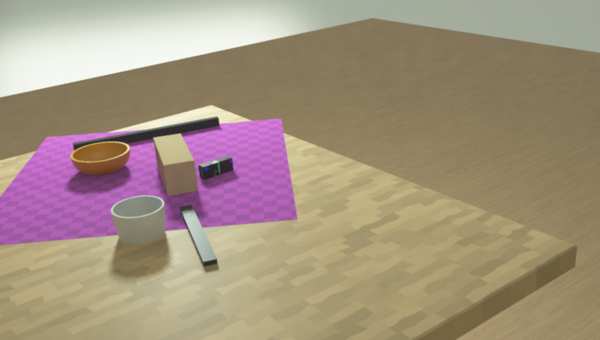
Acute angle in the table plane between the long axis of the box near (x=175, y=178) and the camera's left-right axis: 72 deg
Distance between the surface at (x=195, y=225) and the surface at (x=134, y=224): 8 cm
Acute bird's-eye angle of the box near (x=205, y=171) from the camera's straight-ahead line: 52 deg
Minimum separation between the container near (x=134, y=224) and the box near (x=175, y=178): 8 cm
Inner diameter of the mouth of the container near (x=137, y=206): 6 cm
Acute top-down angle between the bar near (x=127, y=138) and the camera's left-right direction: 24 deg
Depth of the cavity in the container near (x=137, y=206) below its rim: 3 cm
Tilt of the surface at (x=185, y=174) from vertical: 0 deg
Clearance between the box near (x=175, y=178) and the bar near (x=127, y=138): 13 cm
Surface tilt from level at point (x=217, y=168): 90 deg
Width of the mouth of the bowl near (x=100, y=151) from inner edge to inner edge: 8 cm
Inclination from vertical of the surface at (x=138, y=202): 3 deg
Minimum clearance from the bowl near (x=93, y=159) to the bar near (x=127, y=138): 5 cm
